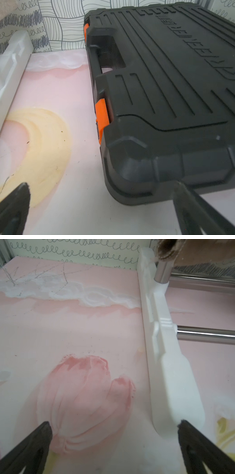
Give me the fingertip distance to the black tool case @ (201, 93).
Something like 136 mm.
